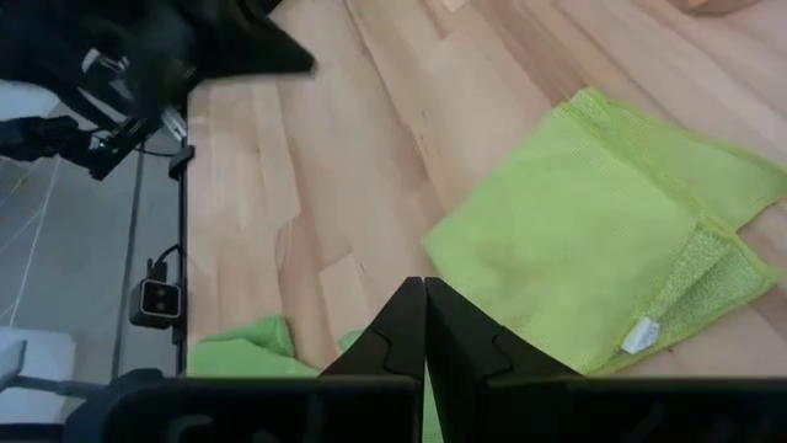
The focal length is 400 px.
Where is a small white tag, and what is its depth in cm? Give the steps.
Position in the image: (643, 336)
Endpoints: (630, 352), (655, 321)
Apparent span = sqrt((655 - 630)**2 + (352 - 321)**2) = 40 px
Physical span ~ 2.2 cm
Distance from the camera = focal length * physical span / apparent span = 400 * 2.2 / 40 = 22.0 cm
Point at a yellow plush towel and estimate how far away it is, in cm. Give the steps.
Position in the image: (588, 246)
Endpoints: (529, 139), (710, 322)
Apparent span = sqrt((710 - 529)**2 + (322 - 139)**2) = 257 px
Physical span ~ 16.4 cm
Distance from the camera = focal length * physical span / apparent span = 400 * 16.4 / 257 = 25.5 cm
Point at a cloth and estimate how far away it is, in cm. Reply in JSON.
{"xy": [250, 351], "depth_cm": 36.3}
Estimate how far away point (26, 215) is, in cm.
382.0
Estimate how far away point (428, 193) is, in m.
0.341
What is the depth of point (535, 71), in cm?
32.7
